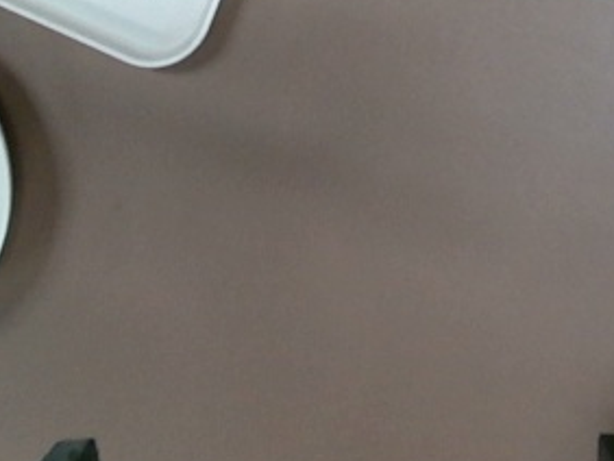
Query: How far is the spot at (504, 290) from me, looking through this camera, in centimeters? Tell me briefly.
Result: The spot at (504, 290) is at a depth of 46.2 cm.
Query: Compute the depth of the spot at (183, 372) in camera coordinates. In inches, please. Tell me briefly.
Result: The spot at (183, 372) is at a depth of 20.1 in.
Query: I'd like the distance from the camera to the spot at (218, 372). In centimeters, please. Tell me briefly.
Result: Measured from the camera, the spot at (218, 372) is 50.7 cm away.
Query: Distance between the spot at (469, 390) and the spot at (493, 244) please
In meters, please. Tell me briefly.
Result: Between the spot at (469, 390) and the spot at (493, 244), the distance is 0.086 m.
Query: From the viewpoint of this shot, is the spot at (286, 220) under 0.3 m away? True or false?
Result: False.
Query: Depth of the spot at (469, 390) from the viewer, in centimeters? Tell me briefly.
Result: The spot at (469, 390) lies at roughly 47.9 cm from the camera.
